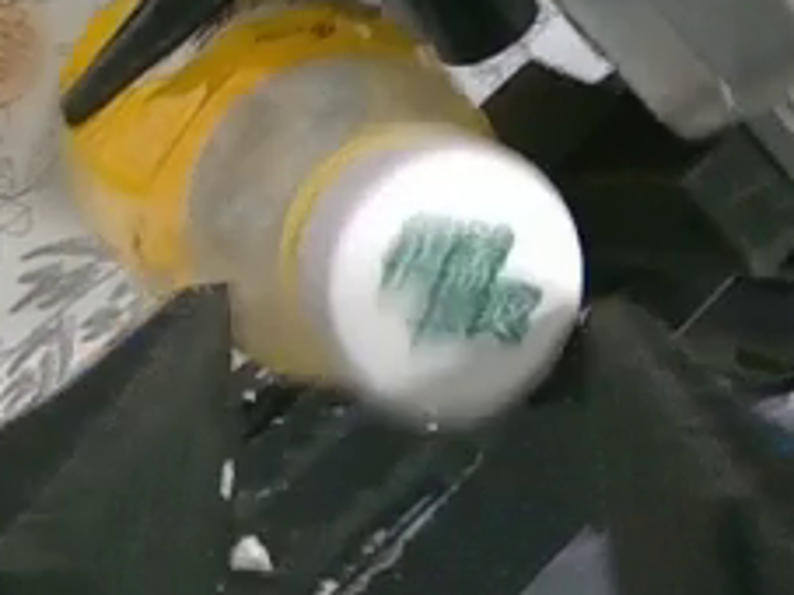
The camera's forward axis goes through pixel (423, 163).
How many centimetres is the bottle from the camera along each axis? The axes are x right, y down, z forward; give signed x, y, z.
(-1.5, 0.0, 16.5)
